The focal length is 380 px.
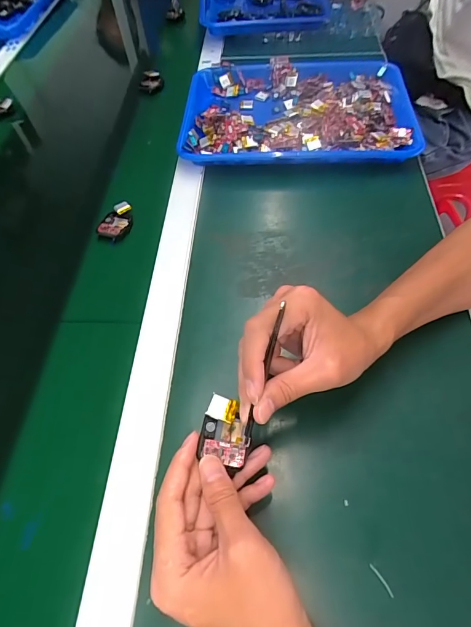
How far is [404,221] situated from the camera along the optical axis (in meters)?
0.457

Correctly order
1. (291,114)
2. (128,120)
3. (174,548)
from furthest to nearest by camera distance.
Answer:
(128,120), (291,114), (174,548)

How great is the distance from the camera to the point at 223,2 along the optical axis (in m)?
0.836

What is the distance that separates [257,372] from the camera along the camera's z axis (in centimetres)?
25.9

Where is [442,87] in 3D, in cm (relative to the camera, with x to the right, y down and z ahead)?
(43.2, -47.3, 79.4)

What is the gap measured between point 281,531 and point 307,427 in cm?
8.6

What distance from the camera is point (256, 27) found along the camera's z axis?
0.732 metres

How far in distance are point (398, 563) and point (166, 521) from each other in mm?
176

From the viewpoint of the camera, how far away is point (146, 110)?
70.6cm

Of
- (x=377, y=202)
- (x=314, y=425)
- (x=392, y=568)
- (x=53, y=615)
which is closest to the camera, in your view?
(x=392, y=568)

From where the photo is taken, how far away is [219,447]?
27.3 centimetres

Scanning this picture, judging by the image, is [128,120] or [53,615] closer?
[53,615]

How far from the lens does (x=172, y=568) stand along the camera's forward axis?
224 mm

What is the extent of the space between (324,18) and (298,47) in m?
0.088

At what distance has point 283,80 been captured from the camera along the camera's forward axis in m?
0.624

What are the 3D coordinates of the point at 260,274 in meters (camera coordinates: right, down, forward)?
(0.028, -0.045, 0.432)

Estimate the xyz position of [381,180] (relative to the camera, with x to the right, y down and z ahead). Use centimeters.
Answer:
(19.7, -17.9, 51.3)

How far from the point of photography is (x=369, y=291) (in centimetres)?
41.5

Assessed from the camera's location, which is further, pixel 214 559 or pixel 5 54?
pixel 5 54

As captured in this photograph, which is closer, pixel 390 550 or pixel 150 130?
pixel 390 550

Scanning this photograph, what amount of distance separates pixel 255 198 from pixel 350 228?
13.3cm

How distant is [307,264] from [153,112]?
1.575 ft

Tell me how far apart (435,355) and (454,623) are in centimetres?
20.9
